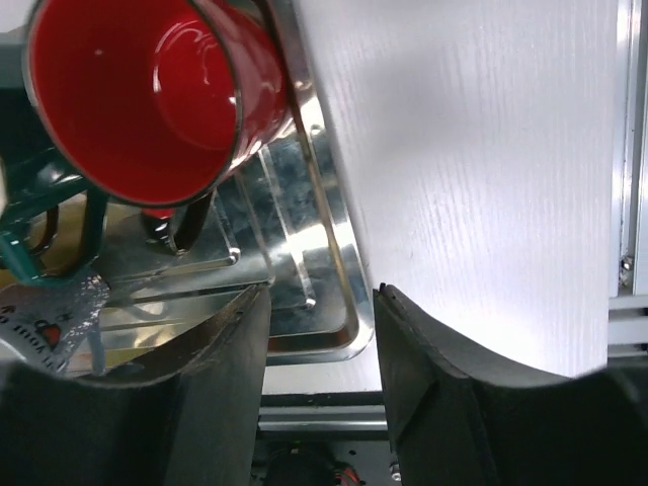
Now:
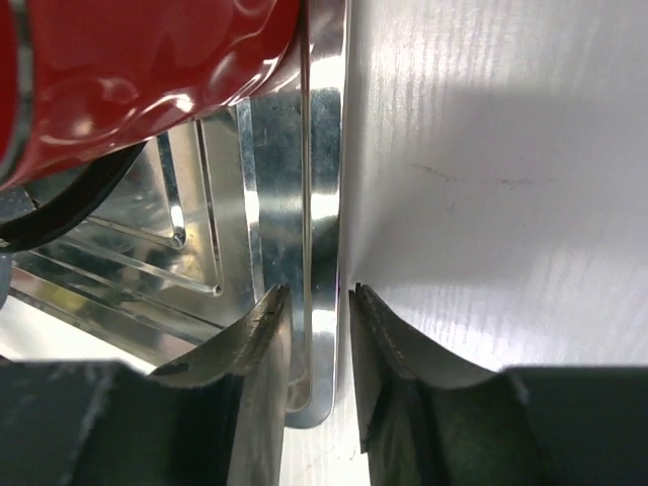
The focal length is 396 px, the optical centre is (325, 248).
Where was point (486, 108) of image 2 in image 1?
out of view
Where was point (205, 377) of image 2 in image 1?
on the gripper
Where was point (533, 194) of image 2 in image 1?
out of view
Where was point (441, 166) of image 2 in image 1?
out of view
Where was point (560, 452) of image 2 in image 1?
on the gripper
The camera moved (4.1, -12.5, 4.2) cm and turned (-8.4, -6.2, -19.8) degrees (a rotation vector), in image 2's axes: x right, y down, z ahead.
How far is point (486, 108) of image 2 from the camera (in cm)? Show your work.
In image 1: out of view, so can't triangulate
Depth: about 10.8 cm
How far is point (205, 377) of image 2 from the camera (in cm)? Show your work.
In image 1: it moves with the camera, so can't triangulate
Depth: about 7.1 cm
